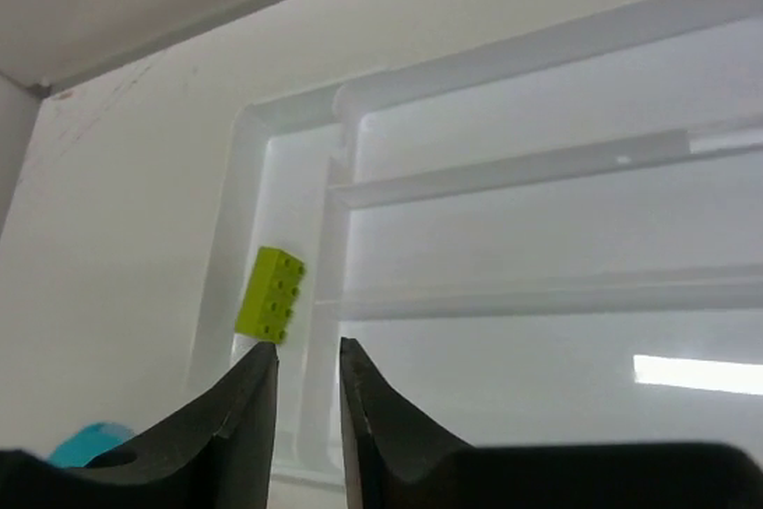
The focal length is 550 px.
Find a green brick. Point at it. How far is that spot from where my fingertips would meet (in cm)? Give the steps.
Where the fingertips would meet: at (307, 352), depth ≈ 14.9 cm
Green brick: at (273, 290), depth ≈ 37.9 cm
Forward = object depth - fingertip depth = 37.9 - 14.9 = 23.0 cm
Right of the fingertips ≈ -3.1 cm
Down from the fingertips ≈ -1.3 cm
Total distance = sqrt(forward^2 + right^2 + down^2) = sqrt(23.0^2 + (-3.1)^2 + (-1.3)^2) = 23.2 cm
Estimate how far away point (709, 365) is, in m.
0.26
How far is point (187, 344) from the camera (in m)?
0.45
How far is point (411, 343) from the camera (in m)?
0.34
